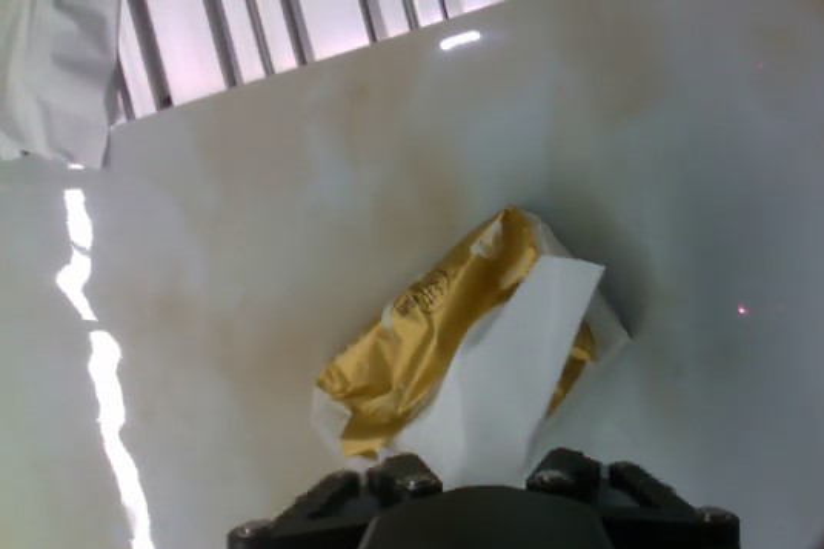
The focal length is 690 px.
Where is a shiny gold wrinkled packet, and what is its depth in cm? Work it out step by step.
Position in the image: (380, 379)
Opposite edges: (349, 412), (539, 222)
Size in pixels = sqrt((539 - 349)^2 + (412 - 222)^2) = 269 px
Physical size: about 13.5 cm
Distance = focal length * physical size / size in pixels = 690 * 13.5 / 269 = 34.6 cm
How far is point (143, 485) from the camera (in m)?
0.377
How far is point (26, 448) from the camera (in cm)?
38.0
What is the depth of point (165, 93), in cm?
36.8
